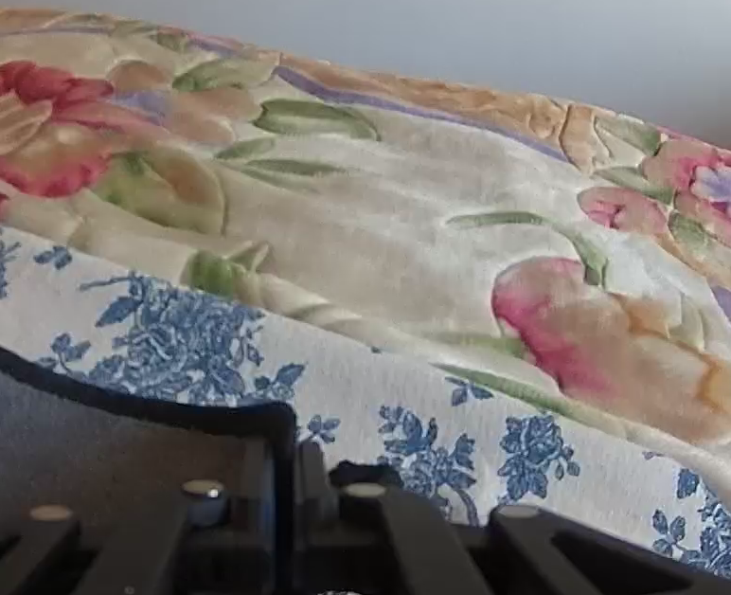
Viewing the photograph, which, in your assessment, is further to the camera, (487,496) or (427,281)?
(427,281)

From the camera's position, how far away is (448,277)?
0.34 metres

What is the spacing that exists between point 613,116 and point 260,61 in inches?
12.08

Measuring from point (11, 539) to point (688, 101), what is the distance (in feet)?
4.27

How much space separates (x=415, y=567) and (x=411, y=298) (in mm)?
243

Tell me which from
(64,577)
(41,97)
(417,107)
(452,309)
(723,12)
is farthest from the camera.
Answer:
(723,12)

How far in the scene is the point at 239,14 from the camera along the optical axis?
4.021 feet

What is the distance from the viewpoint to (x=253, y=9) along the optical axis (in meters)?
1.22

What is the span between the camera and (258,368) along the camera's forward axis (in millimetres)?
223

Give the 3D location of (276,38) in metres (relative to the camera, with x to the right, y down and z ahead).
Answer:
(-0.157, -0.482, 1.238)

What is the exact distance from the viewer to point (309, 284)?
30.9 centimetres

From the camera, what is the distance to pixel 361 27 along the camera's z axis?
3.941ft

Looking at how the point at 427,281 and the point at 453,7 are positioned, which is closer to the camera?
the point at 427,281

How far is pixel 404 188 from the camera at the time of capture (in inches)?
16.79

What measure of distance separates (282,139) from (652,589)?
0.42 metres

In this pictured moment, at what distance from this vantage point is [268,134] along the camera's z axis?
46.6 cm

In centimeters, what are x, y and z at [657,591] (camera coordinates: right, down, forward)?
(3.4, 3.3, 7.0)

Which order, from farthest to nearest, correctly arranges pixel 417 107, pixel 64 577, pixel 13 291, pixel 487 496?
1. pixel 417 107
2. pixel 13 291
3. pixel 487 496
4. pixel 64 577

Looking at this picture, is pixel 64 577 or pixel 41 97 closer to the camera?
pixel 64 577

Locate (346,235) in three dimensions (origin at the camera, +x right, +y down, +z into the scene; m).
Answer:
(-0.010, -0.031, 0.352)

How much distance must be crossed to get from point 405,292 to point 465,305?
0.092ft

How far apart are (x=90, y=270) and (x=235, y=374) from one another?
0.235 ft

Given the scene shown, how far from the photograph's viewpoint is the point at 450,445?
214mm
